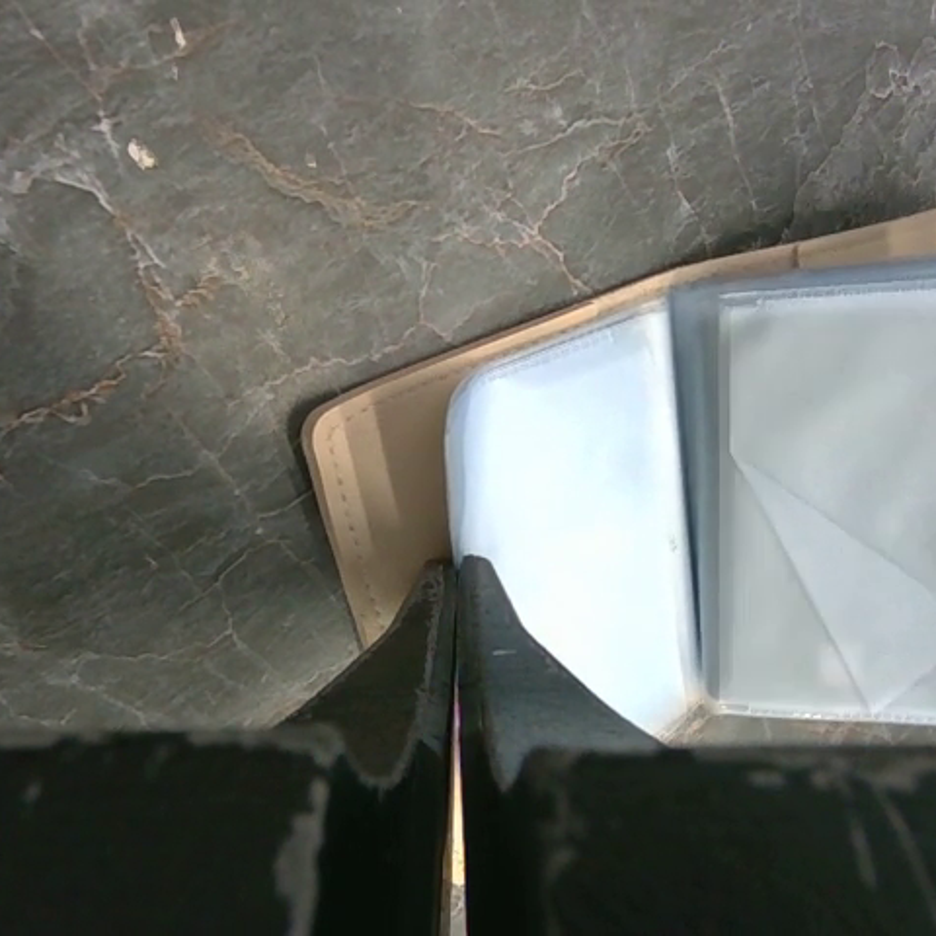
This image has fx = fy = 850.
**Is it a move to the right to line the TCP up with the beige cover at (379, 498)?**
Nope

